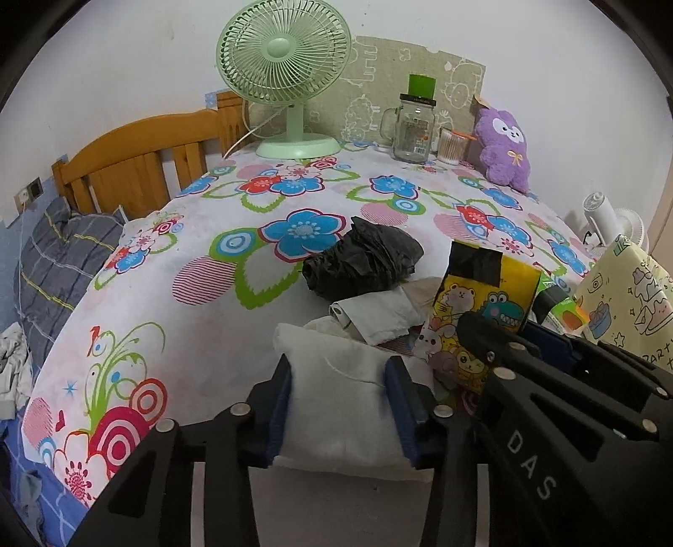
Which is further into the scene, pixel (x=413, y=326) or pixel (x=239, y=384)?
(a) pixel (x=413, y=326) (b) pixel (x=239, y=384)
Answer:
(a)
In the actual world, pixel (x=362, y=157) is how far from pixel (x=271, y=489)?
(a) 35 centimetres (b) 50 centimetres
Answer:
(b)
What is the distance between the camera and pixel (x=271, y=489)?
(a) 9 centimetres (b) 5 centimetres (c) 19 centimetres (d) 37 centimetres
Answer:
(a)
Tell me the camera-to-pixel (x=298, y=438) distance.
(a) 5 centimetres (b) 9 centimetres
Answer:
(b)
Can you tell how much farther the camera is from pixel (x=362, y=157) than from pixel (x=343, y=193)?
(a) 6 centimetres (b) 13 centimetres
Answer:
(b)
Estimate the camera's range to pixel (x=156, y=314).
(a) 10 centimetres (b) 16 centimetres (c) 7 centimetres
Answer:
(b)
